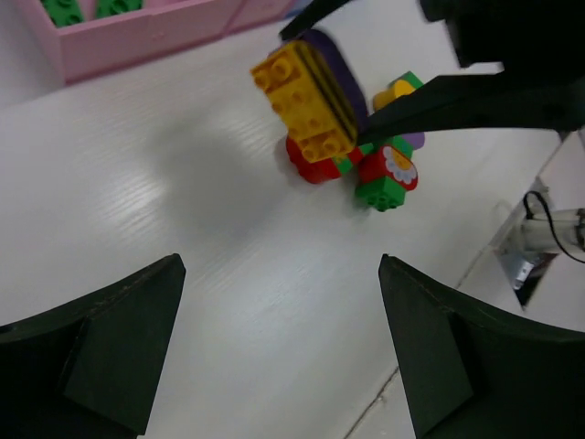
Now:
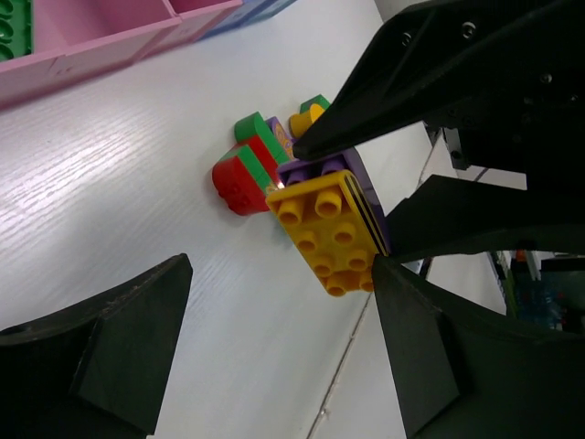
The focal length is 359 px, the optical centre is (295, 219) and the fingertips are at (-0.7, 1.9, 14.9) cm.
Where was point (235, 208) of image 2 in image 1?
[305, 174]
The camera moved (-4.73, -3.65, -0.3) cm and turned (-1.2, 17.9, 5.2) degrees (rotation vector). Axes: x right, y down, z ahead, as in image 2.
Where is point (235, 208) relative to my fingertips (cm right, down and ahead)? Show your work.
In image 1: (305, 174)
Lens distortion: small
Corrected for the turn = (305, 174) rotated by (1.2, -17.9, -5.2) degrees = (185, 169)
Shift in x = 185 - 235 = -50 px
Pixels from centre = 185 - 295 = -110 px
Depth = (focal length * move right - pixels from centre * move ahead) / shift = (359 * (-4.73) - (-110) * (-0.3)) / (-50) = (-1698.07 - 33) / (-50) = -1731.07 / (-50) = 34.6 cm
Right of the camera = (x - centre x) * depth / focal length = (235 - 295) * 34.6 / 359 = -5.8 cm
Down from the camera = (y - centre y) * depth / focal length = (208 - 219) * 34.6 / 359 = -1.1 cm
Offset = (right, down, depth) - fingertips = (-5.8, -1.1, 34.6) - (-0.7, 1.9, 14.9) = (-5.1, -3.0, 19.7) cm
Between the fingers? no
